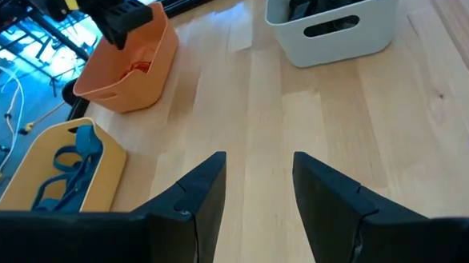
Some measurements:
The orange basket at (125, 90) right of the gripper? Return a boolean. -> false
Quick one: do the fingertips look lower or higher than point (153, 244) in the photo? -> higher
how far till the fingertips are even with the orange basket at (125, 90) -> about 30.3 cm
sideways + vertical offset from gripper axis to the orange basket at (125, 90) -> left by 18.2 cm, then down by 3.6 cm
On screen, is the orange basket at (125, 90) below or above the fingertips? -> above
